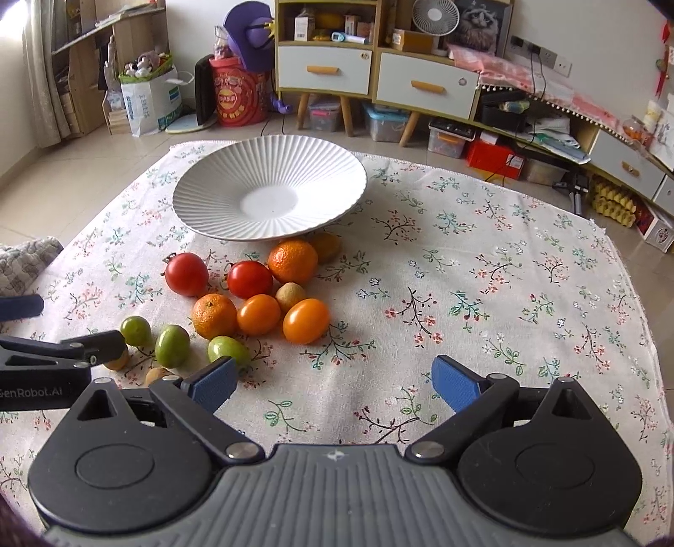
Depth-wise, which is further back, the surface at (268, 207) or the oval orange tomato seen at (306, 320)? the surface at (268, 207)
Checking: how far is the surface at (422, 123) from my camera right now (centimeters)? It's 112.4cm away.
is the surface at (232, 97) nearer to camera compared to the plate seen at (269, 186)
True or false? False
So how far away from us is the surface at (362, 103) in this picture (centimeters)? It's 112.5cm away.
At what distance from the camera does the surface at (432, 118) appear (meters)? About 1.055m.
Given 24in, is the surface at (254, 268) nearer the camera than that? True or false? True
